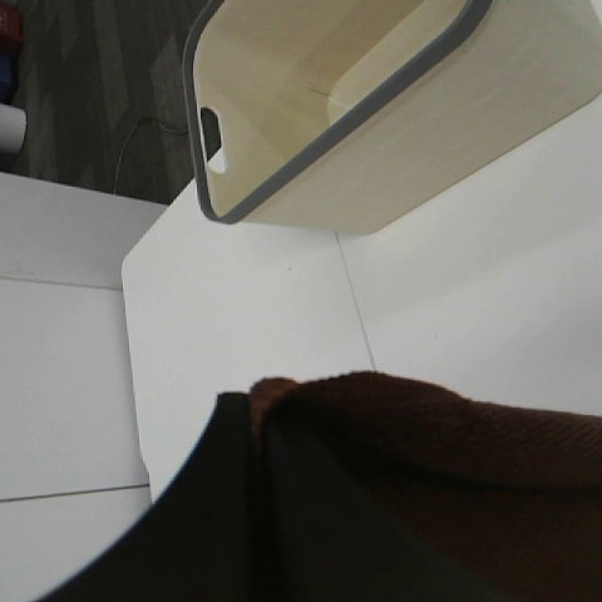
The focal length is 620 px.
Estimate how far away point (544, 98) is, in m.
0.52
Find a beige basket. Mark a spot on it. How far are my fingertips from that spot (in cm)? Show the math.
Where the fingertips would meet: at (249, 436), depth ≈ 12.1 cm
Beige basket: at (356, 107), depth ≈ 47.6 cm
Ahead = object depth − fingertip depth = 47.6 − 12.1 = 35.5 cm
Right of the fingertips ≈ 8.2 cm
Down from the fingertips ≈ -15.9 cm
Distance = √(ahead² + right² + down²) = √(35.5² + 8.2² + (-15.9)²) = 39.8 cm
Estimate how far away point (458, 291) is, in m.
0.62
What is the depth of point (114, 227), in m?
1.49
